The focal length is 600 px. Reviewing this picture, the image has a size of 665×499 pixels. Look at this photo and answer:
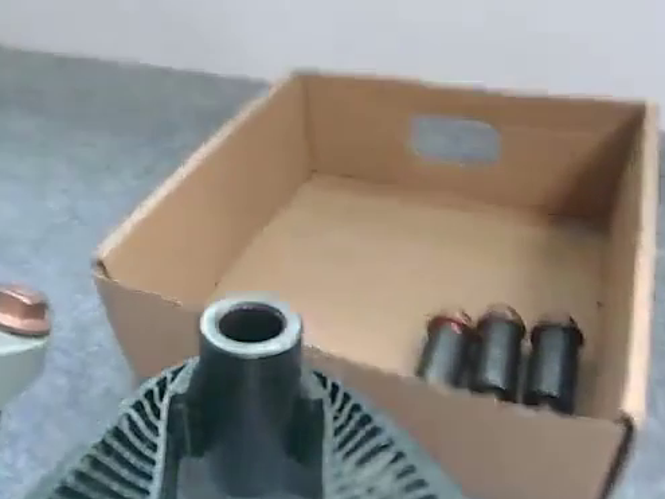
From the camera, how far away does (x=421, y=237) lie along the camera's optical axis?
343mm

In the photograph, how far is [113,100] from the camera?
53.4 cm

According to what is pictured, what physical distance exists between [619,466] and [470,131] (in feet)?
0.983

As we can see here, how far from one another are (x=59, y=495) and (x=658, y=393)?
0.236 metres

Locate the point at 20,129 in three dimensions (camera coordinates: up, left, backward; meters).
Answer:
(0.099, 0.258, -0.503)

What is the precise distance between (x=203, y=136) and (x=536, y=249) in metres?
0.266

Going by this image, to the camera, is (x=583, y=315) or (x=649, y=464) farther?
(x=583, y=315)

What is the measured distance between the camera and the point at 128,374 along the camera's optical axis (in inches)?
10.93

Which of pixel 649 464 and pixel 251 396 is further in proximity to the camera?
pixel 649 464

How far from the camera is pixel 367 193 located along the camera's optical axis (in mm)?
375

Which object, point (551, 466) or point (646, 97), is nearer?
point (551, 466)

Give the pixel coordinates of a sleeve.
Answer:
(247, 342)

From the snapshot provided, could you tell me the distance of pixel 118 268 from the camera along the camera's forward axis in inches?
9.12

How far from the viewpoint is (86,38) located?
1.933 ft

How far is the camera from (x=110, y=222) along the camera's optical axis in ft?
1.257

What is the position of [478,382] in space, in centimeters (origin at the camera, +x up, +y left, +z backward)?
(-5.2, -5.8, -23.9)

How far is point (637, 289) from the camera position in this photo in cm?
20.5

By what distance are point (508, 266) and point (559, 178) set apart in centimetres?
5.5
